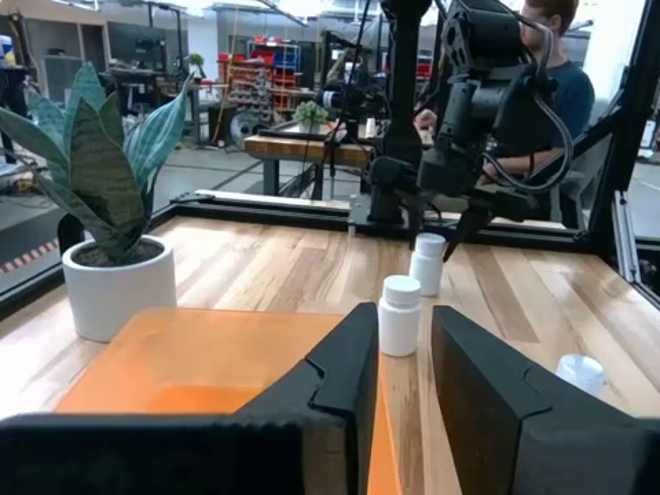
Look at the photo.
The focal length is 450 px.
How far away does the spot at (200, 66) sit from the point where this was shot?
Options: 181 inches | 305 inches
181 inches
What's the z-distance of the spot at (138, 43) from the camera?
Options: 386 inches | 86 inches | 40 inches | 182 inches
182 inches
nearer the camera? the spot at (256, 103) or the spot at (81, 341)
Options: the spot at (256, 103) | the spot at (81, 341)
the spot at (81, 341)
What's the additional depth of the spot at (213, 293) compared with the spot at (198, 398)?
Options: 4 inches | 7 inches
7 inches
